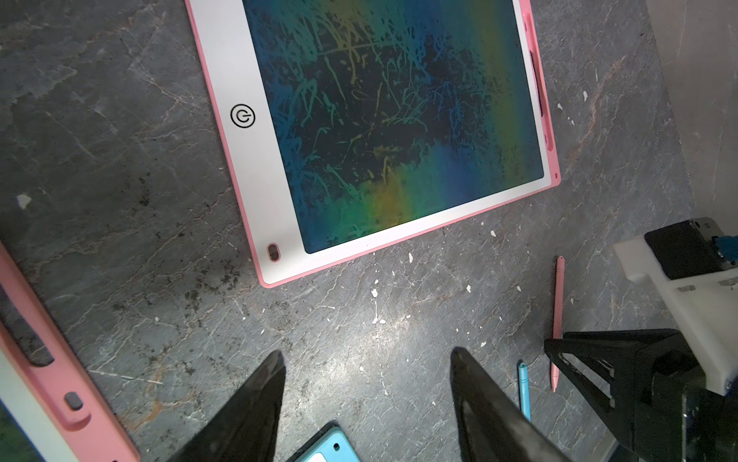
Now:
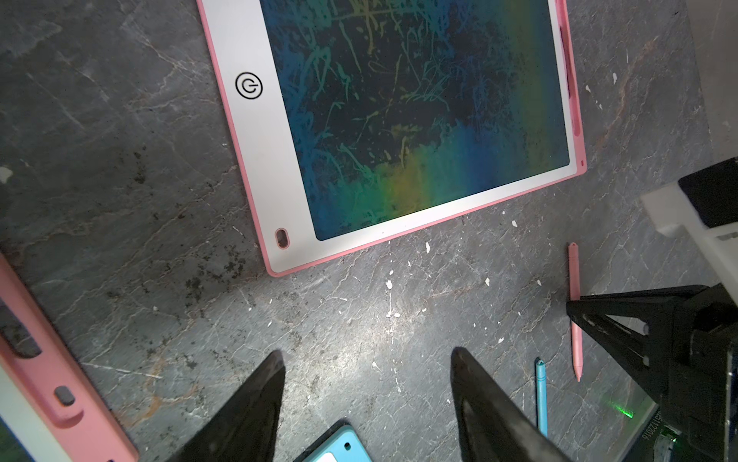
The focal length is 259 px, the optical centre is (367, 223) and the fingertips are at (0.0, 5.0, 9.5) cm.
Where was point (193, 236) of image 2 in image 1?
[192, 252]
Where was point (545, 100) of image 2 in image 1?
[518, 119]
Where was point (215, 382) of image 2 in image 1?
[211, 387]
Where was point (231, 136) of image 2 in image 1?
[227, 160]
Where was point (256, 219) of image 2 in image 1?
[249, 235]
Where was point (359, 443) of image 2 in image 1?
[348, 444]
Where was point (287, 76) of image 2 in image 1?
[277, 106]
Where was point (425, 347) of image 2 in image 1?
[410, 351]
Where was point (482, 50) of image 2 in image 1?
[457, 75]
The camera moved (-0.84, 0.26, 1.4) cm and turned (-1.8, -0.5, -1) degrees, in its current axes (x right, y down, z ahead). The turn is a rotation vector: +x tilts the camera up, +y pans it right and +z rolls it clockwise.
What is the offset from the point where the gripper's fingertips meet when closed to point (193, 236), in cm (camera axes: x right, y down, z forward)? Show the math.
In image 1: (192, 252)
Lens distortion: small
With the camera's turn undone = (192, 252) rotated by (1.8, 0.5, 1) degrees = (195, 241)
Parallax in y = 241 - 236 = 5 px, too small to triangulate
Depth by eye ~ 12.7 cm
Right of the camera = (x - centre x) * depth / focal length = (193 - 367) * 12.7 / 259 = -8.5 cm
Down from the camera = (y - centre y) * depth / focal length = (236 - 223) * 12.7 / 259 = 0.6 cm
Offset = (right, down, depth) - fingertips = (-8.5, 0.6, 12.7) - (0.0, 5.0, 9.5) = (-8.5, -4.4, 3.2) cm
Between the fingers? no
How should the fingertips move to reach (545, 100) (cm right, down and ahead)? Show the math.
In image 1: (518, 119)
Lens distortion: small
With the camera's turn undone = (518, 119) rotated by (1.8, 0.5, 1) degrees = (525, 112)
Parallax in x = 525 - 545 = -20 px
Pixels from centre = 525 - 367 = 158 px
Depth = (focal length * move right - pixels from centre * move ahead) / parallax = (259 * (-0.84) - 158 * 1.4) / (-20) = (-217.56 - 221.2) / (-20) = -438.76 / (-20) = 21.9 cm
Right of the camera ~ 15.1 cm
Down from the camera ~ -9.8 cm
Offset = (right, down, depth) - fingertips = (15.1, -9.8, 21.9) - (0.0, 5.0, 9.5) = (15.1, -14.8, 12.4) cm
Between the fingers? no
